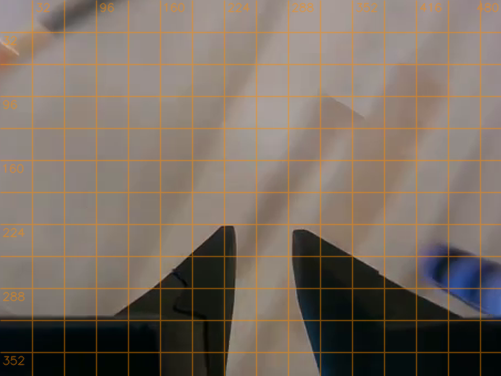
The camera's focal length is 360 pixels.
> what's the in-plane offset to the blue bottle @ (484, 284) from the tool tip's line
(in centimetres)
14.7 centimetres to the right / 8.2 centimetres down.
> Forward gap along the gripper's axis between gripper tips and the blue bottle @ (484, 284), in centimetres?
9.1 centimetres.
